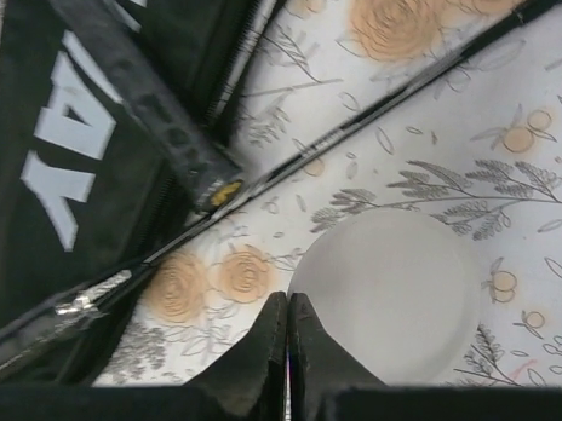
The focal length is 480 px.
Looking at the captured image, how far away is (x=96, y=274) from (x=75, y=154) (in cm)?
6.7

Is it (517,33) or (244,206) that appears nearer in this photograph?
(517,33)

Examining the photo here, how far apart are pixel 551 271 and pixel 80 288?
0.700 feet

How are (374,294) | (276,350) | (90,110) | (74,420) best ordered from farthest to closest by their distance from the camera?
(90,110) > (374,294) > (276,350) > (74,420)

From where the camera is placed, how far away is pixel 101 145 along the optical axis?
260 millimetres

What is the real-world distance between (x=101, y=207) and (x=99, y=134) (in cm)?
4.0

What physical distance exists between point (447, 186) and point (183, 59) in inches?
5.58

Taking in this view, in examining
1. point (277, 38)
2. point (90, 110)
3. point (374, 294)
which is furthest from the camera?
point (90, 110)

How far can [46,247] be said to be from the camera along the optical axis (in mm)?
267

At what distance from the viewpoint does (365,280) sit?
14.8cm

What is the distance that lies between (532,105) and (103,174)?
0.210 m

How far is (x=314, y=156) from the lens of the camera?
0.739ft

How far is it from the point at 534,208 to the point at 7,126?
0.926 feet

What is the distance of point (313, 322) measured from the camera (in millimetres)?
113

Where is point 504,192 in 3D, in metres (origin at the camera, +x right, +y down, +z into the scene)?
(0.095, -0.007, 0.199)

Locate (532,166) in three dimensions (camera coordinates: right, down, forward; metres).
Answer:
(0.105, -0.018, 0.196)

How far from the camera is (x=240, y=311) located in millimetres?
238

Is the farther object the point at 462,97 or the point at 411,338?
the point at 462,97

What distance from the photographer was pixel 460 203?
0.671ft

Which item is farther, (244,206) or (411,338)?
(244,206)

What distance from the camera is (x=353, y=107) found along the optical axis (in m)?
0.221

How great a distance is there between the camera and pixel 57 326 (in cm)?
22.9

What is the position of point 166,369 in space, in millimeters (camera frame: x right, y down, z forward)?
(-62, 86, 251)
